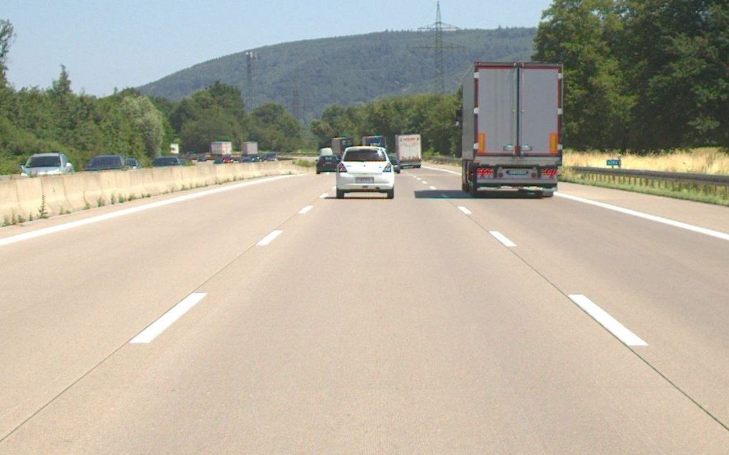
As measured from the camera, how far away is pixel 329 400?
14144 millimetres

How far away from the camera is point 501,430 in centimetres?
1262

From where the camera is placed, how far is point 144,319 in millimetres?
20672

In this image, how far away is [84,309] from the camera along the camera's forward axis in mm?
21404

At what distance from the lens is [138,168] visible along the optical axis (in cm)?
6487

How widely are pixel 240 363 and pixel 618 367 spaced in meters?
2.59

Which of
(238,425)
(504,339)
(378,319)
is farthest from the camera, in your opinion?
(378,319)

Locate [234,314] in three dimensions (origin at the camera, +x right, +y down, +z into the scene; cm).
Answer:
(-111, 75, 2063)

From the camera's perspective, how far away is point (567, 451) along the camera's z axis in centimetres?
1175

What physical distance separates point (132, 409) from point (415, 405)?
5.32ft

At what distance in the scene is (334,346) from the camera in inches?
707

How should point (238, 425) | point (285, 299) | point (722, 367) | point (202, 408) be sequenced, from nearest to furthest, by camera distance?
point (238, 425), point (202, 408), point (722, 367), point (285, 299)

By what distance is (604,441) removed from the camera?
1221 cm

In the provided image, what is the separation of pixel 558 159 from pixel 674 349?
5143 cm

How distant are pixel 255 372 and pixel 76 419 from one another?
2.97 meters

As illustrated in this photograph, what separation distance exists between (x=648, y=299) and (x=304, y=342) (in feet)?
19.6

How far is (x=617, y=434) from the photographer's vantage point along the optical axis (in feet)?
41.2

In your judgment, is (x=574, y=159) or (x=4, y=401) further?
(x=574, y=159)

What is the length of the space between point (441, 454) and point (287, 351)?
226 inches

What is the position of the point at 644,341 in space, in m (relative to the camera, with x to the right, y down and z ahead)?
(2.12, 0.86, 18.12)

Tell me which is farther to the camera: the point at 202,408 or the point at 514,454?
the point at 202,408

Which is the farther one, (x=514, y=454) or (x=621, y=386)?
(x=621, y=386)

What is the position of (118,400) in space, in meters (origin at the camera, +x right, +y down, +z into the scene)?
(-1.46, 1.01, 14.24)
